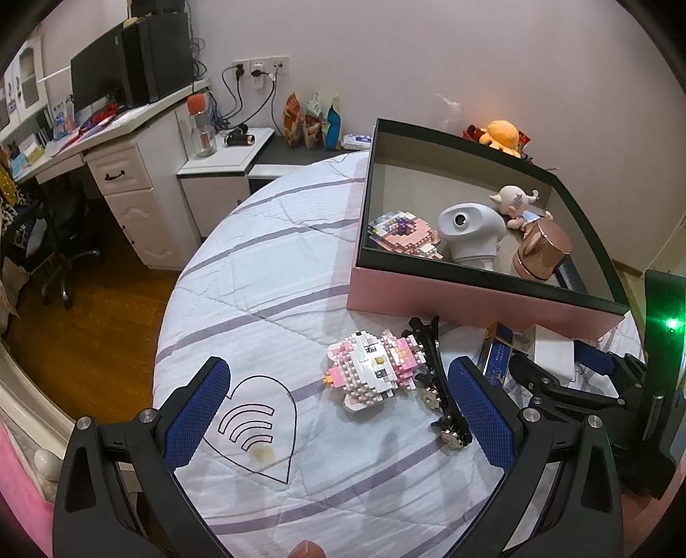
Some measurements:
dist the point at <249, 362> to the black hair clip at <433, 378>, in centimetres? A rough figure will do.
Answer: 12 centimetres.
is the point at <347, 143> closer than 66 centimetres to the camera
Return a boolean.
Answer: False
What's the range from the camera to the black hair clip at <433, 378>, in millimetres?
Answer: 151 millimetres.
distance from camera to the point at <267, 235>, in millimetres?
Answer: 225 millimetres.
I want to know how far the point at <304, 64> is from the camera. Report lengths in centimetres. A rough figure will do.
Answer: 79 centimetres.
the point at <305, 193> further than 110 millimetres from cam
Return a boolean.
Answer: True
